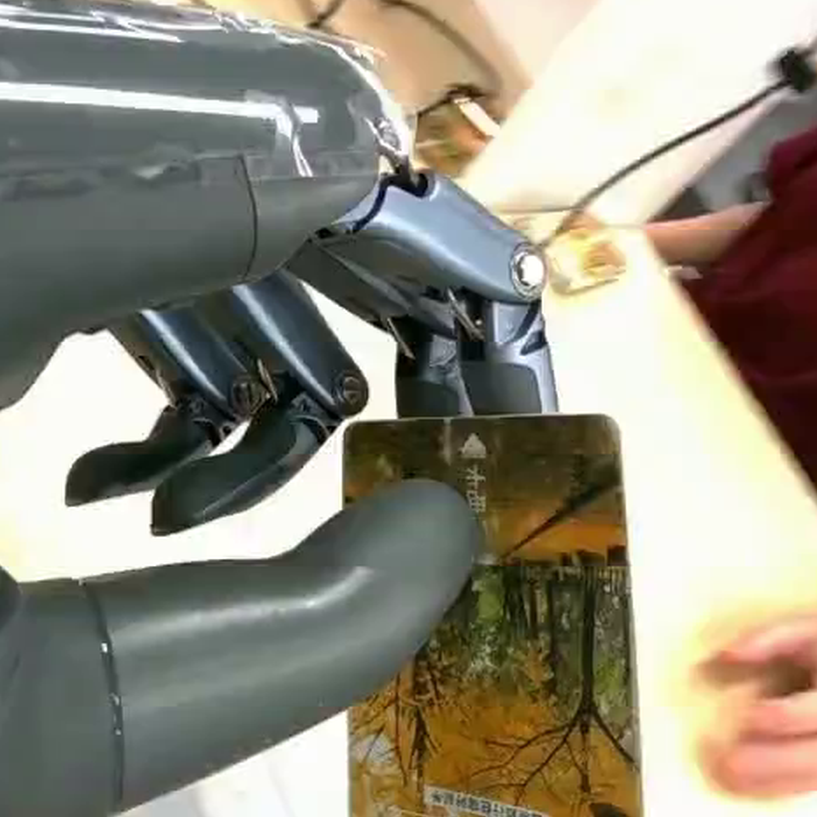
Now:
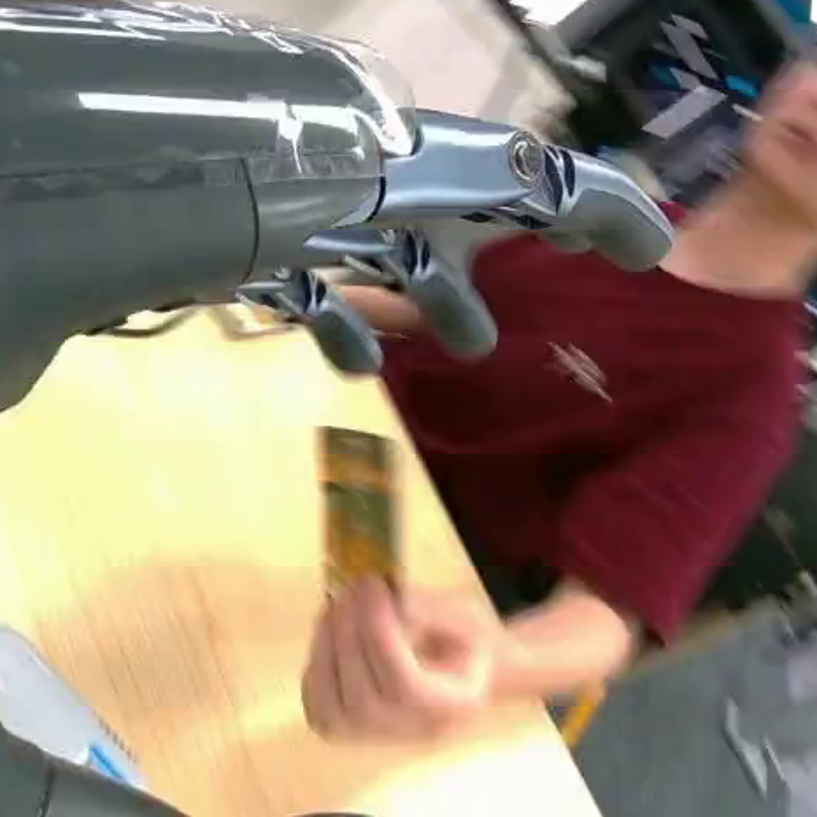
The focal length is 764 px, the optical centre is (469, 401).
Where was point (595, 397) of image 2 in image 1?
out of view
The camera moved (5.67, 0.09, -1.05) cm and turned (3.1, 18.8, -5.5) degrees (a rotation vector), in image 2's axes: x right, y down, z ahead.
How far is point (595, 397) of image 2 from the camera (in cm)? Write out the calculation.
In image 1: out of view, so can't triangulate
Depth ≈ 62.5 cm
